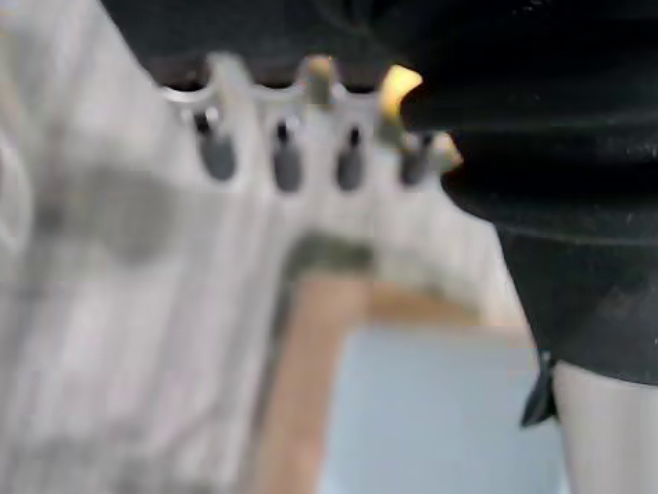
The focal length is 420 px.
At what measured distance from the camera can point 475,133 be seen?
67 mm

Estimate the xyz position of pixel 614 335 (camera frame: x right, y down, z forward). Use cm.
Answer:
(4.5, 1.4, 7.0)

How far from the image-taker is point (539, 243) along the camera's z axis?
2.79 inches

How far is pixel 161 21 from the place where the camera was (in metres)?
0.081

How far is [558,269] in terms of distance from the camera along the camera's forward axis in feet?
0.233

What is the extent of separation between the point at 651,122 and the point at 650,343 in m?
0.035

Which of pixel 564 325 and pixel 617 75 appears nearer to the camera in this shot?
pixel 617 75

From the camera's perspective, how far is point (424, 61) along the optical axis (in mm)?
65

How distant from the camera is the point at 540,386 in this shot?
0.364ft

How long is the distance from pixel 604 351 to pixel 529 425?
7.3 centimetres

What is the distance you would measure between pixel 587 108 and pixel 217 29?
0.217 feet

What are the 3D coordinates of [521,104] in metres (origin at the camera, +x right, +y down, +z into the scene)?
(0.022, -0.016, 0.052)

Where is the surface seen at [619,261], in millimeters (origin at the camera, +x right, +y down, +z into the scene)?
(41, 2, 64)

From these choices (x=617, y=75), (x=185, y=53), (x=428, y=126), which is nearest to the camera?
(x=617, y=75)

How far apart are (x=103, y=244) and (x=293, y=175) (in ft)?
1.479

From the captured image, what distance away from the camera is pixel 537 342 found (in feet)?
0.277

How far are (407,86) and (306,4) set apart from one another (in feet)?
0.210

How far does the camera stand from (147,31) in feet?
0.274

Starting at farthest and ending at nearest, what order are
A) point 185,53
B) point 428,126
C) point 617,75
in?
point 185,53 > point 428,126 > point 617,75

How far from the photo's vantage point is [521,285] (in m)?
0.081

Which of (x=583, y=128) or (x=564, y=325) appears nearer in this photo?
(x=583, y=128)

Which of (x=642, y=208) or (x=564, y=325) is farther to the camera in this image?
(x=564, y=325)

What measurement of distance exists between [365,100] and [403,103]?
63 millimetres
